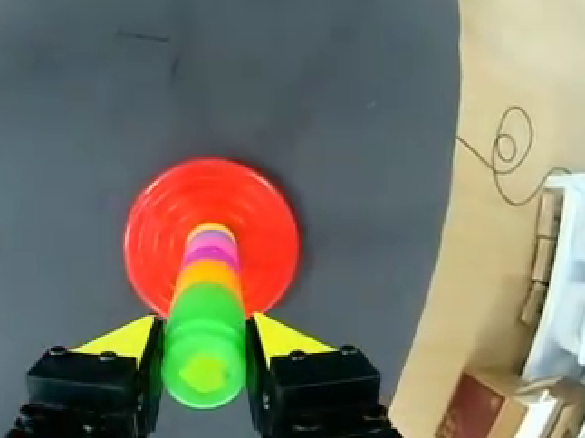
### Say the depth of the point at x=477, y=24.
It's about 126.5 centimetres away.

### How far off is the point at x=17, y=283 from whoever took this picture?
Roughly 33.9 centimetres from the viewpoint.

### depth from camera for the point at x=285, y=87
38.2 centimetres or so.

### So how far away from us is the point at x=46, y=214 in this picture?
The point at x=46, y=214 sits about 34.2 centimetres away.

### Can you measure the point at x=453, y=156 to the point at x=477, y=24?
Close to 122.2 centimetres.

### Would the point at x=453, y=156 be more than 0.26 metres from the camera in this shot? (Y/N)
Y

